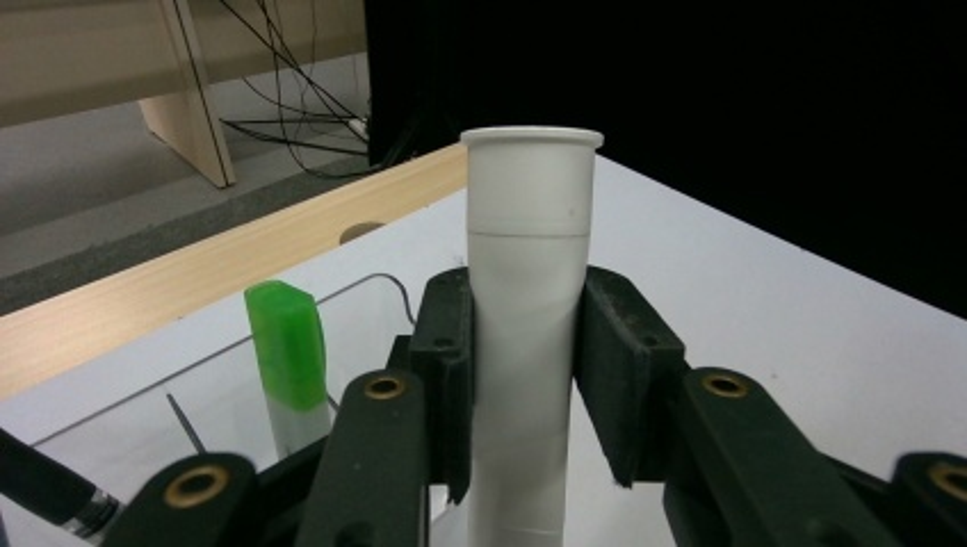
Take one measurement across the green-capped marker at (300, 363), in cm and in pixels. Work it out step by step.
Real span ≈ 2.2 cm
Edges: (261, 372), (325, 358)
Apparent span = √((325 - 261)² + (372 - 358)²) = 66 px
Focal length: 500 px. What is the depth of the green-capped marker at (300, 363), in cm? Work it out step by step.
Depth = focal length × real span / apparent span = 500 × 2.2 / 66 = 16.7 cm
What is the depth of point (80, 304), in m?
0.334
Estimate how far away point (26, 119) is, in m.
1.198
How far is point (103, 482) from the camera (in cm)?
14.5
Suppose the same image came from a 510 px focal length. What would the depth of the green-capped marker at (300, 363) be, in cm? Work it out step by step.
Depth = focal length × real span / apparent span = 510 × 2.2 / 66 = 17.0 cm
